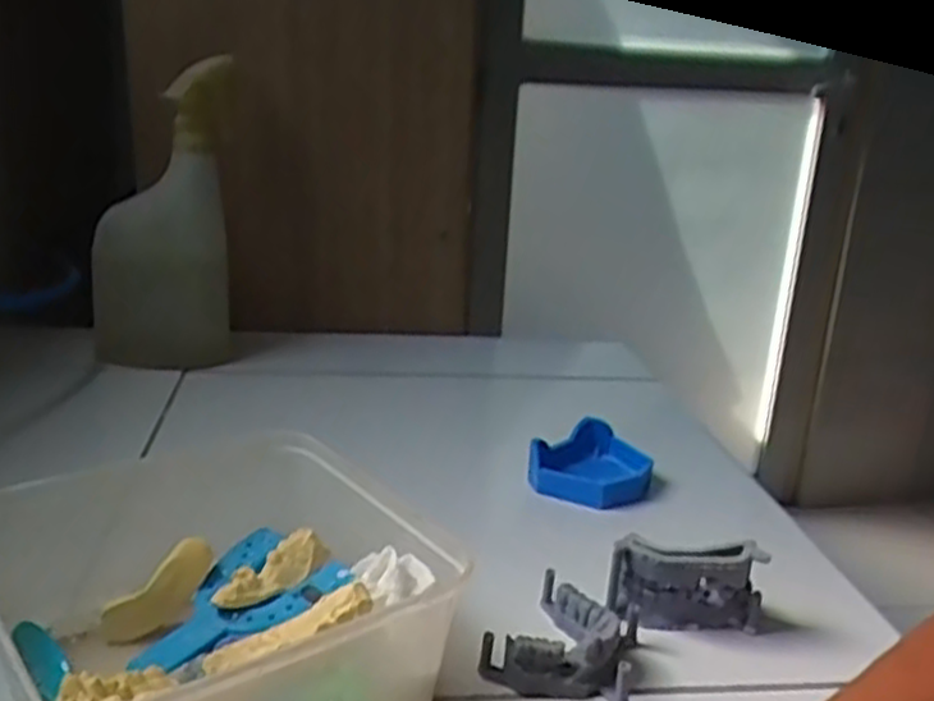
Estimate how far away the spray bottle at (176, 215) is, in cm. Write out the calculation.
Edges: (186, 67), (180, 368)
Physical span ≈ 24.4 cm
Span in the image = sqrt((186 - 180)^2 + (368 - 67)^2) = 301 px
Focal length ≈ 910 px
Distance from the camera = focal length * physical span / span in the image = 910 * 24.4 / 301 = 73.8 cm
